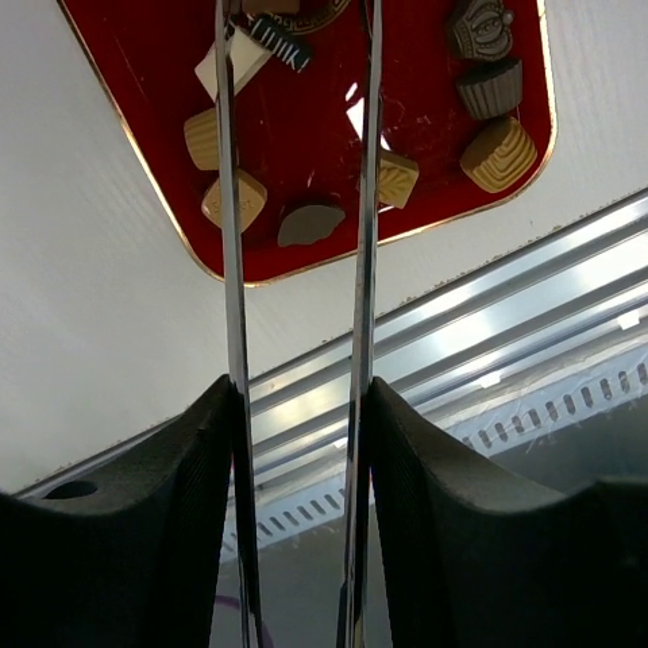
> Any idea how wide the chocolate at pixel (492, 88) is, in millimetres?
23
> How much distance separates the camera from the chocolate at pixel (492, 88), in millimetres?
209
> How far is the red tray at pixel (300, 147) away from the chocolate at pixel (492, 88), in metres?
0.083
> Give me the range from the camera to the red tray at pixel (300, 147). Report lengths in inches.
9.3
